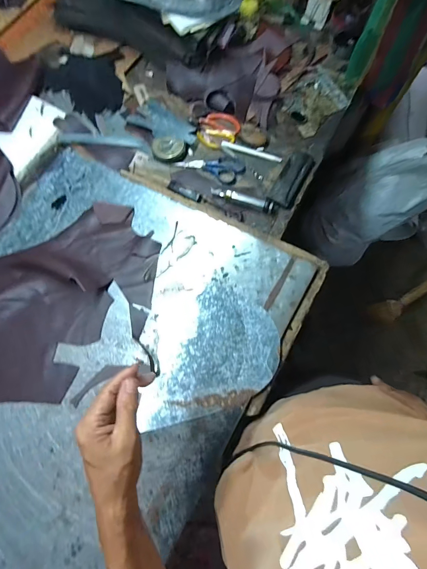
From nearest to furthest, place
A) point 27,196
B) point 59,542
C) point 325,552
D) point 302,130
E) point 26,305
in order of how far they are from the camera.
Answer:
1. point 325,552
2. point 59,542
3. point 26,305
4. point 27,196
5. point 302,130

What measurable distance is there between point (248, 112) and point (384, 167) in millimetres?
545

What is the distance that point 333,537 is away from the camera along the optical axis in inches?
9.02

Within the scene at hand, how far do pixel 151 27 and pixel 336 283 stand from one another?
1.160 metres

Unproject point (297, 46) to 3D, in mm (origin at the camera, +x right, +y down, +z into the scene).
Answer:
(230, -651, 850)

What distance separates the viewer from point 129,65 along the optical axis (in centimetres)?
82.0

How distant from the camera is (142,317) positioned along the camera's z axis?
1.932 ft

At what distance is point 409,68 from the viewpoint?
0.901 metres

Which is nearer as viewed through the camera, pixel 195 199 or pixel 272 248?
pixel 272 248

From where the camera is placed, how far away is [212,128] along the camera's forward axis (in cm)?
74.7

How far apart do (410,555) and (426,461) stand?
3.31 inches

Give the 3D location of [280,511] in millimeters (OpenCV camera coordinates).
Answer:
(65, 222, 304)

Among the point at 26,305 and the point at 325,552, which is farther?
the point at 26,305

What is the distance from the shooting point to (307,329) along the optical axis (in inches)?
55.79

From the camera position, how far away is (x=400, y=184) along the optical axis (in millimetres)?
1047

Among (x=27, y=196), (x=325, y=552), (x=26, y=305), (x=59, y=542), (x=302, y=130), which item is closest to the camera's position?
(x=325, y=552)

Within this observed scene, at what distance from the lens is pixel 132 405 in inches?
12.72

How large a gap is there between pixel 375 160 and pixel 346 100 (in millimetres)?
332

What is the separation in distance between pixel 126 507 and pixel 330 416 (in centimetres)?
25.1

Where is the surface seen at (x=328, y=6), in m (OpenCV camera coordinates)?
(0.312, -0.756, 0.845)

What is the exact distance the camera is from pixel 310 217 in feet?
4.298

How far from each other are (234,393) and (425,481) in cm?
32.3

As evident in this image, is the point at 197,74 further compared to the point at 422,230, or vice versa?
the point at 422,230
